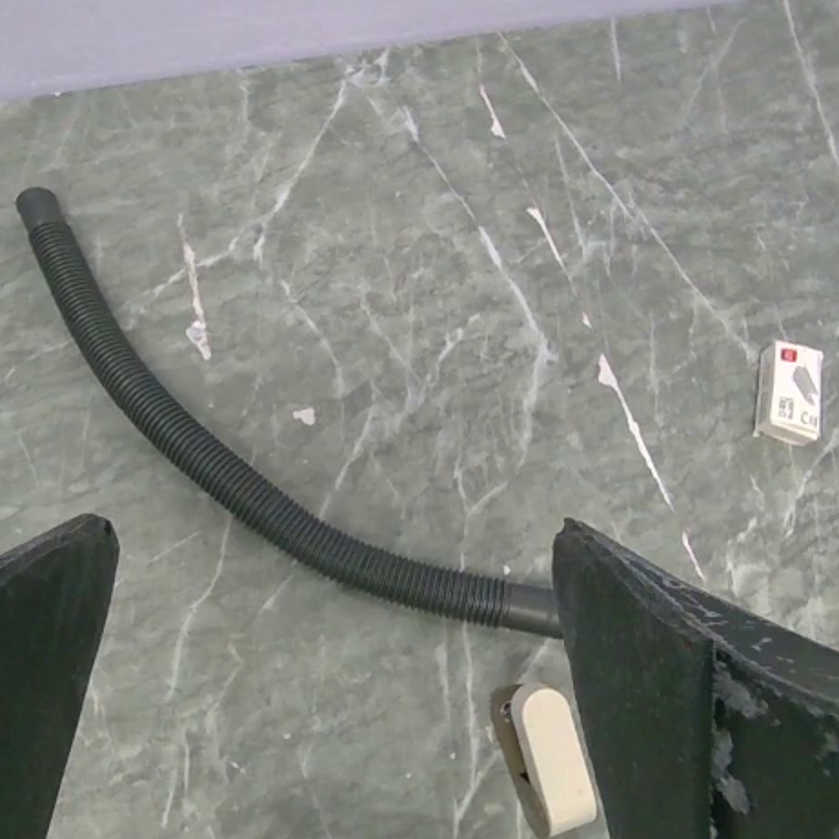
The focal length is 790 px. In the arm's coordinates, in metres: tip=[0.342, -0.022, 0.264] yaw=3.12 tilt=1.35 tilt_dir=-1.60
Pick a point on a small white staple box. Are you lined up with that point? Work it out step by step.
Small white staple box: pixel (790, 406)
Where the gripper would land, going straight down: (317, 714)
Offset right in the image ≈ 0.259 m
Offset up in the image ≈ 0.167 m
Image right, in the arm's axes = (cos(yaw), sin(yaw)) = (cos(3.12), sin(3.12)) = (-1.000, 0.022)
Image up, in the arm's axes = (-sin(yaw), cos(yaw)) = (-0.022, -1.000)
Move = offset right × image right + offset up × image up = 0.259 × (-1.000, 0.022) + 0.167 × (-0.022, -1.000) = (-0.263, -0.161) m
Target = tip + move = (0.342, -0.022) + (-0.263, -0.161) = (0.079, -0.183) m
Length of the move = √((-0.263)² + (-0.161)²) = 0.308 m
Lined up (within 0.02 m)? 0.308 ≥ 0.02, so no
